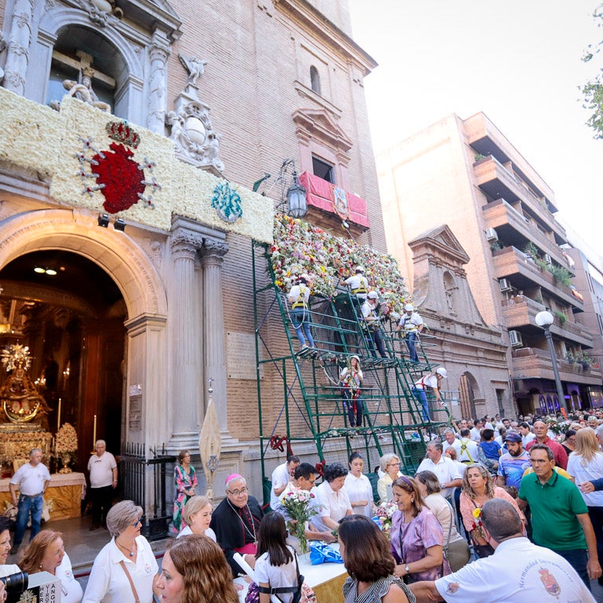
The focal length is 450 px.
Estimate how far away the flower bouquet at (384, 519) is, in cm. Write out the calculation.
Endpoints: (391, 501), (382, 531)
Actual size ≈ 35.8 cm
Size in pixels = sqrt((391 - 382)^2 + (531 - 501)^2) = 31 px
Distance from the camera = focal length * actual size / size in pixels = 450 * 35.8 / 31 = 519.7 cm
